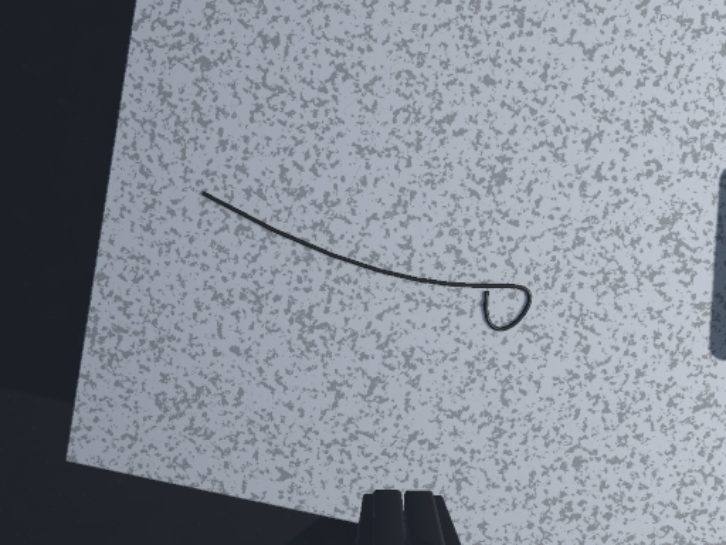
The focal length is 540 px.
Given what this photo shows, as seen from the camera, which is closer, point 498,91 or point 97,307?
point 498,91

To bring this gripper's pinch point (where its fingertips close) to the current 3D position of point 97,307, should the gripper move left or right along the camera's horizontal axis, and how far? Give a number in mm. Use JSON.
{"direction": "left", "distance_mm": 214}

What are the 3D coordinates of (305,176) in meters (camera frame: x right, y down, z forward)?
(-0.043, -0.071, 0.401)

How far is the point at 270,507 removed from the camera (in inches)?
55.47

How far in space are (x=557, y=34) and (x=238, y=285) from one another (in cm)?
29.5

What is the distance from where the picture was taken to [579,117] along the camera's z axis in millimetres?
390

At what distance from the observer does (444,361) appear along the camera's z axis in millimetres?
412

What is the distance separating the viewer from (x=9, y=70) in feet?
4.307

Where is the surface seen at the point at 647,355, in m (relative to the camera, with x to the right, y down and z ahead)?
(0.214, 0.062, 0.407)

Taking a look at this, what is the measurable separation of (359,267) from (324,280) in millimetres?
29

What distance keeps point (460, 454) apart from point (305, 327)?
155mm

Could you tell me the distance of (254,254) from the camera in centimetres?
40.8

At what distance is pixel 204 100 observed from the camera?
397 mm

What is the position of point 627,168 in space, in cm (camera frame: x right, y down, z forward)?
(19.2, -7.6, 39.3)

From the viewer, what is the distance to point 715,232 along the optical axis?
39.6 centimetres

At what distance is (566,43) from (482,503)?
34.9 cm

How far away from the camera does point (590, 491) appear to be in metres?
0.419

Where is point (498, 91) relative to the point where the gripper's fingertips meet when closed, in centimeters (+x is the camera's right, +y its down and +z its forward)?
(8.8, -19.5, 25.4)

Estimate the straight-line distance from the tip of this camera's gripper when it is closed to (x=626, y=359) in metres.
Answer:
0.331

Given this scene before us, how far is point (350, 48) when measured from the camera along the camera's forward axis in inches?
15.36

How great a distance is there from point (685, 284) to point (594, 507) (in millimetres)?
184

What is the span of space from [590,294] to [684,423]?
124 mm

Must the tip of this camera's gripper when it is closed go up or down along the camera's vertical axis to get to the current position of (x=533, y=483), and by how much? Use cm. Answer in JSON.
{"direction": "down", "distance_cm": 9.9}
